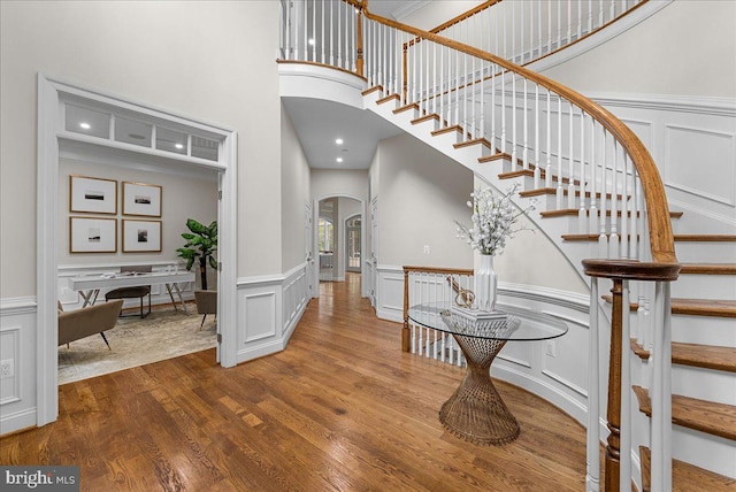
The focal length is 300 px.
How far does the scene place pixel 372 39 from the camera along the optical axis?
4.77m

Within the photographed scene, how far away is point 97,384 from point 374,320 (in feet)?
11.0

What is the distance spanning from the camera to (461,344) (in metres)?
2.09

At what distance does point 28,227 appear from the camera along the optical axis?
2.02 m

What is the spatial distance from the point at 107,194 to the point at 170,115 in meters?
3.85

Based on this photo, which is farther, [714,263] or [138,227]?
[138,227]

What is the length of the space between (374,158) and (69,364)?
16.5ft

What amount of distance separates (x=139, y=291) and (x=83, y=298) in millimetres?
1091

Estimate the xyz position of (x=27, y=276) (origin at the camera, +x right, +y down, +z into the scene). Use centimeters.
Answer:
(-230, 21, 202)

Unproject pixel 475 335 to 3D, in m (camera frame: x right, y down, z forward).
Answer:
(0.62, 0.51, 1.72)

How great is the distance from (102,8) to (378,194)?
3.81m

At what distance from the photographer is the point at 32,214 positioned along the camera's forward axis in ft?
6.66

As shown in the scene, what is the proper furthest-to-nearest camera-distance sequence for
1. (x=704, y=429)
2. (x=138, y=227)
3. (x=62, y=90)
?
(x=138, y=227) → (x=62, y=90) → (x=704, y=429)

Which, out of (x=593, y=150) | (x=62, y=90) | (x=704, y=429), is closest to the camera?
(x=704, y=429)

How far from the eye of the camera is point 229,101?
3027mm

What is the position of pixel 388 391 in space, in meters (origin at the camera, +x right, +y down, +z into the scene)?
(0.17, 1.23, 2.54)

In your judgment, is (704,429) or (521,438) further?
(521,438)

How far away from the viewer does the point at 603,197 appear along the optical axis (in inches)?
67.3

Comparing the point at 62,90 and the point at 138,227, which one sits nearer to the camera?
the point at 62,90

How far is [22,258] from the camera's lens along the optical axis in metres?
2.01

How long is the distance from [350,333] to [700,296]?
3403mm

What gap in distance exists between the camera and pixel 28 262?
202 cm

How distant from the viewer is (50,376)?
82.1 inches
